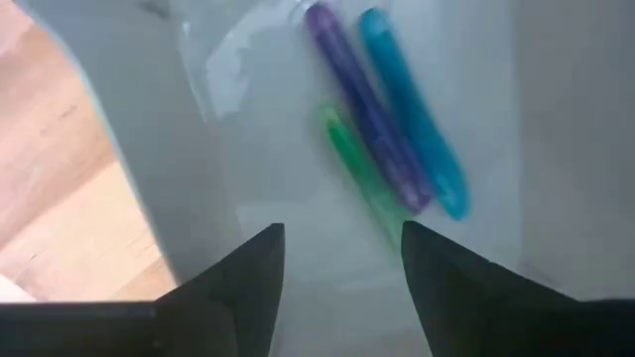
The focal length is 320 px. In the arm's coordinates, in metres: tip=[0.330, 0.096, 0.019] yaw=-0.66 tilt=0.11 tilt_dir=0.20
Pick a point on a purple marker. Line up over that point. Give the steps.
Purple marker: at (367, 109)
Where the gripper would land: (334, 205)
Offset right in the image ≈ 0.012 m
Offset up in the image ≈ 0.041 m
Image right, in the arm's axes = (cos(yaw), sin(yaw)) = (cos(-0.66), sin(-0.66)) = (0.790, -0.613)
Image up, in the arm's axes = (-sin(yaw), cos(yaw)) = (0.613, 0.790)
Move = offset right · image right + offset up · image up = 0.012 · (0.790, -0.613) + 0.041 · (0.613, 0.790) = (0.035, 0.025) m
Goal = tip + move = (0.330, 0.096) + (0.035, 0.025) = (0.365, 0.121) m
Distance to move = √(0.035² + 0.025²) = 0.043 m
Lined up to begin with (within 0.02 m)? 0.043 ≥ 0.02, so no
